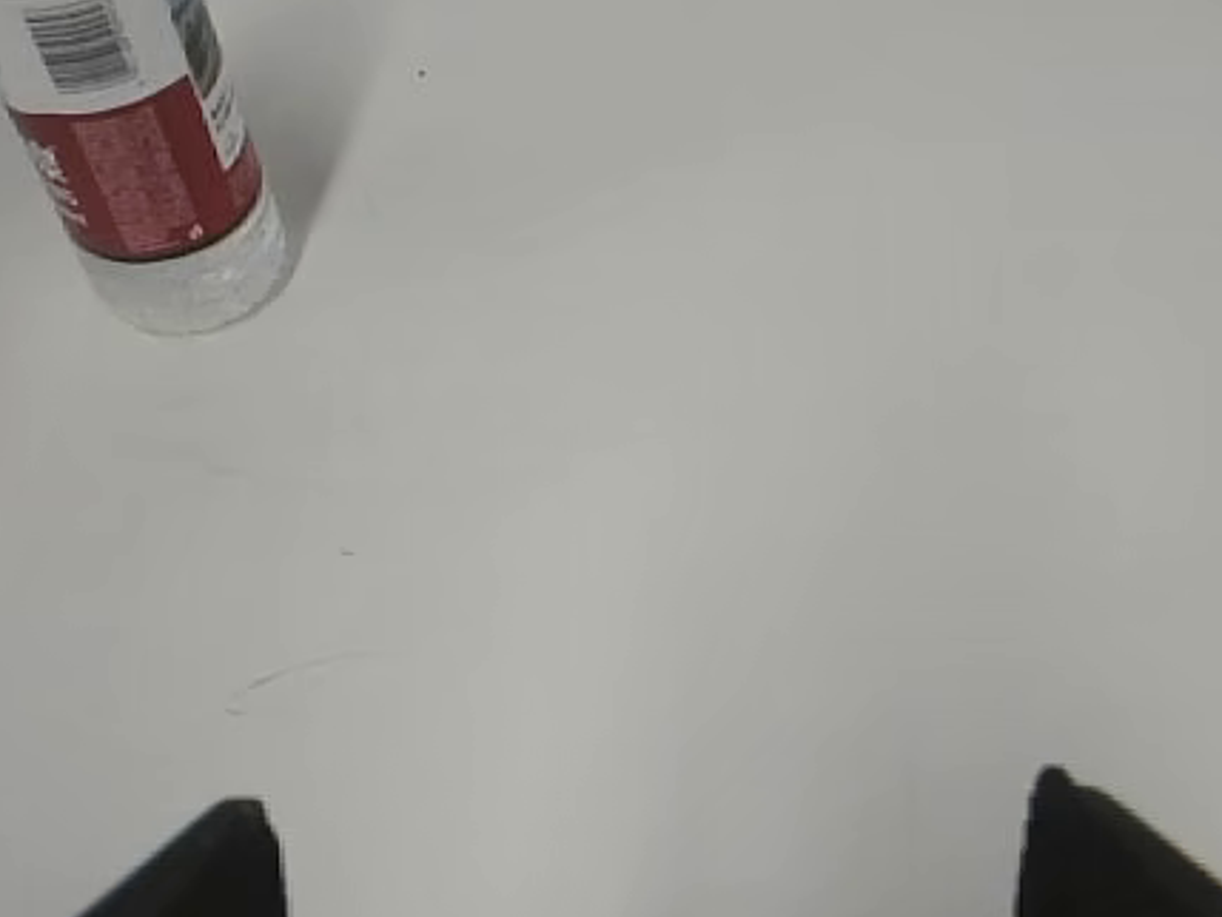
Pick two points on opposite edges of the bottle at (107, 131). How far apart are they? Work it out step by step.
Real span ≈ 5.7 cm
Edge pixels: (34, 165), (223, 78)
Apparent span = √((223 - 34)² + (165 - 78)²) = 208 px
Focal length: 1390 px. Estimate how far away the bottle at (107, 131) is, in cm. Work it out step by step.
Distance = focal length · real span / apparent span = 1390 · 5.7 / 208 = 38.1 cm
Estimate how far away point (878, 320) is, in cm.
44.4
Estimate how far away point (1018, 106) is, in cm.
50.4
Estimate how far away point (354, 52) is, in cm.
53.4
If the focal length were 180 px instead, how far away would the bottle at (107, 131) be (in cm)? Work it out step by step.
Distance = focal length · real span / apparent span = 180 · 5.7 / 208 = 4.9 cm
